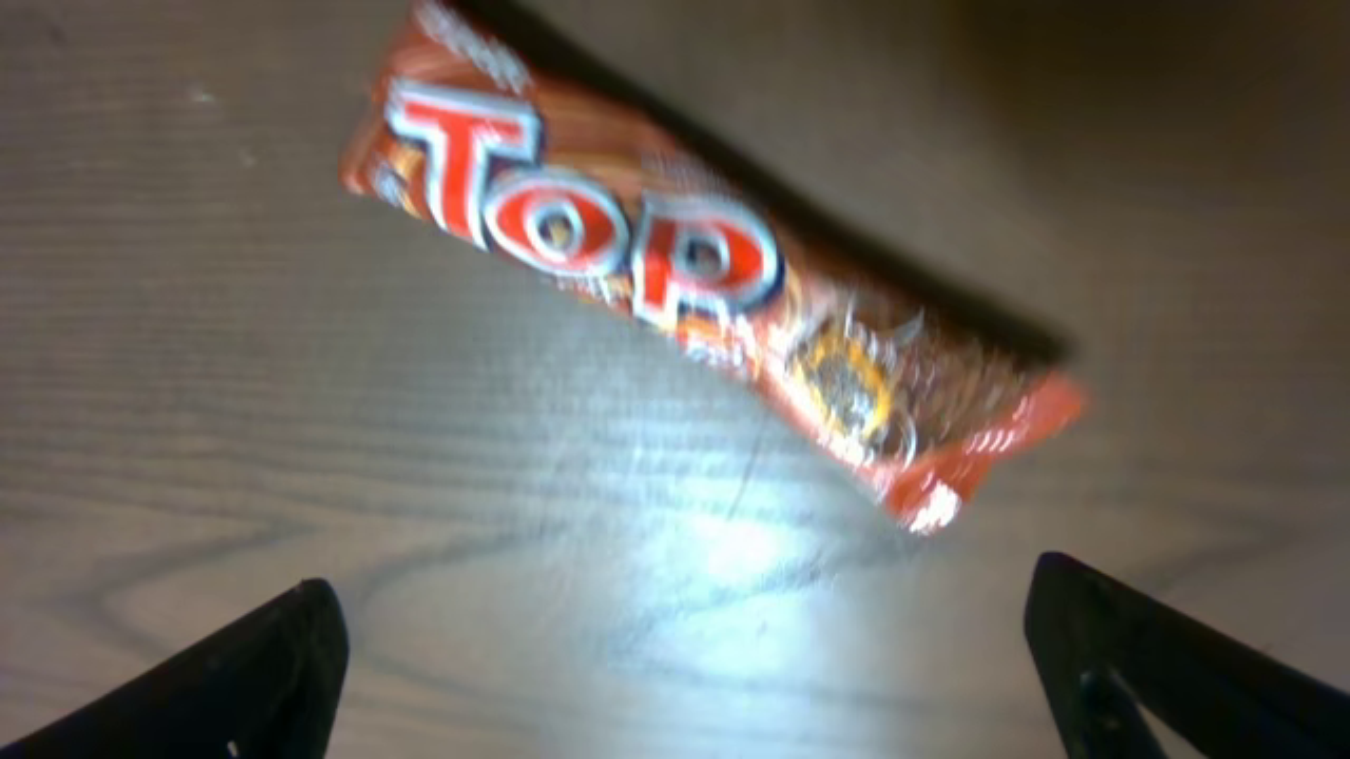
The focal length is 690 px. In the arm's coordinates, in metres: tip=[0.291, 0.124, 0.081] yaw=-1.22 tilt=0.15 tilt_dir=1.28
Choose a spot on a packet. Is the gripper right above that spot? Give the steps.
Packet: pixel (513, 144)
Going straight down, the gripper lands at: (714, 391)
Offset right in the picture ≈ -0.044 m
Offset up in the picture ≈ 0.063 m
Picture right, in the arm's axes = (cos(yaw), sin(yaw)) = (cos(-1.22), sin(-1.22)) = (0.344, -0.939)
Picture up, in the arm's axes = (-sin(yaw), cos(yaw)) = (0.939, 0.344)
Move = offset right × picture right + offset up × picture up = -0.044 × (0.344, -0.939) + 0.063 × (0.939, 0.344) = (0.044, 0.063) m
Target = tip + move = (0.291, 0.124) + (0.044, 0.063) = (0.335, 0.187) m
Distance to move = √(0.044² + 0.063²) = 0.077 m
Lined up (within 0.02 m)? 0.077 ≥ 0.02, so no
